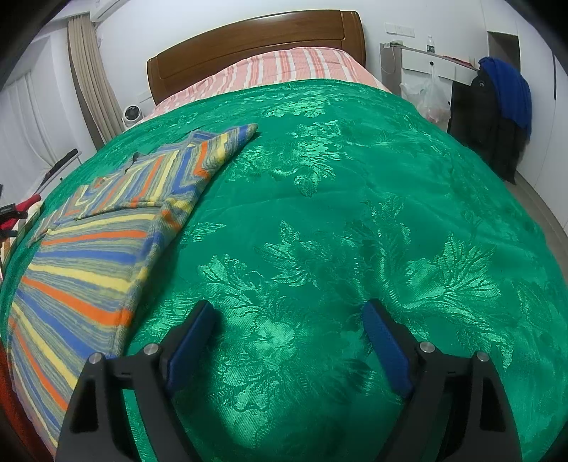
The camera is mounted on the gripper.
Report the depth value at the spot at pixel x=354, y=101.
338 mm
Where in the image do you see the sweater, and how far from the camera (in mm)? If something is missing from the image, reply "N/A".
x=107, y=231, 167 mm
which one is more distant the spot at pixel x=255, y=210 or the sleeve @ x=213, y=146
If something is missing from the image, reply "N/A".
the sleeve @ x=213, y=146
